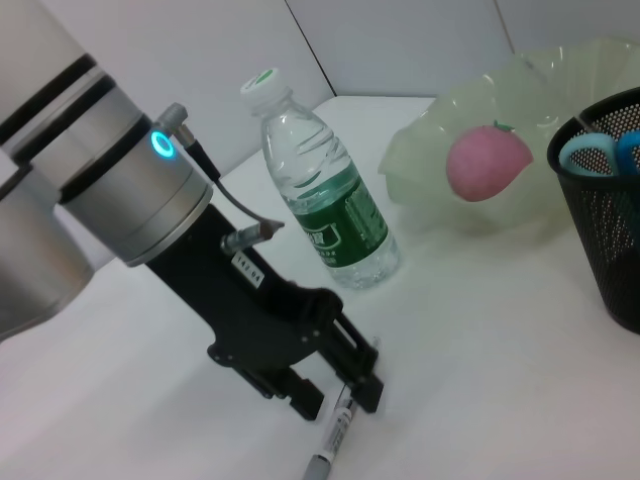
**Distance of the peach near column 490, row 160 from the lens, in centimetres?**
45.2 cm

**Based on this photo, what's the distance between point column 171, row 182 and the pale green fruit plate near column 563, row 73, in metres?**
0.376 m

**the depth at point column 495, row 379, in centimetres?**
35.3 cm

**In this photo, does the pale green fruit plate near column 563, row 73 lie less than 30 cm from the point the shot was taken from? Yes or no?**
No

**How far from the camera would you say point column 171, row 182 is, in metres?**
0.289 m

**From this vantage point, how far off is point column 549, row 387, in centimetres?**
33.1 cm

